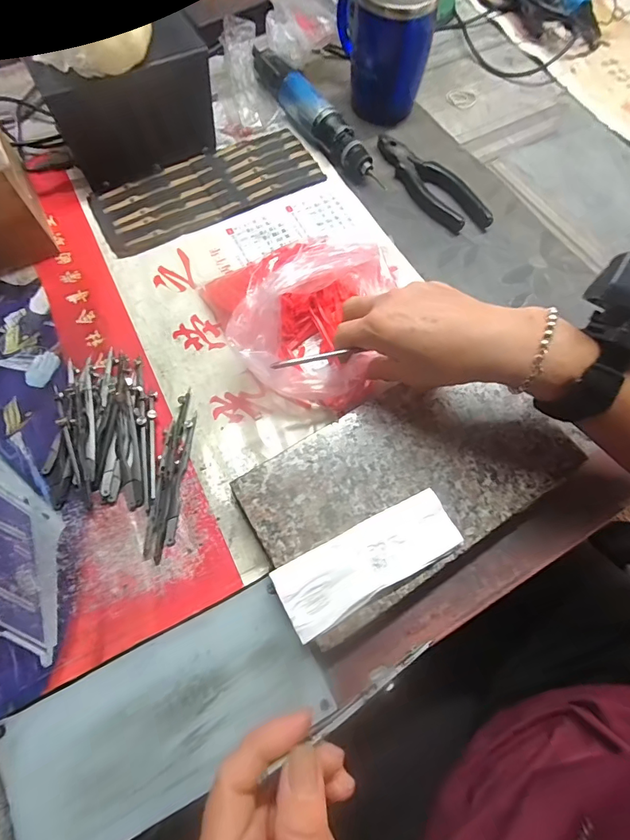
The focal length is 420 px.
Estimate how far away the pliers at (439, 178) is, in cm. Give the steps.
Edges: (377, 139), (485, 232)
Real span parallel to the image plane ~ 15.7 cm
Apparent span = sqrt((485 - 377)**2 + (232 - 139)**2) = 143 px
Depth = focal length * real span / apparent span = 420 * 15.7 / 143 = 46.1 cm
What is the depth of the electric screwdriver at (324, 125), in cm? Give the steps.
Edges: (252, 48), (382, 186)
Real span parallel to the image plane ~ 22.0 cm
Apparent span = sqrt((382 - 252)**2 + (186 - 48)**2) = 190 px
Depth = focal length * real span / apparent span = 420 * 22.0 / 190 = 48.6 cm
